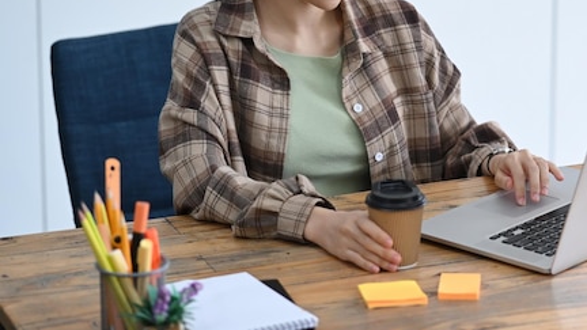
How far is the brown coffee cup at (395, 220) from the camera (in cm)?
294.1
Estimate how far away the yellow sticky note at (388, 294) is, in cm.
284.6
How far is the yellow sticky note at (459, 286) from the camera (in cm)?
287.5
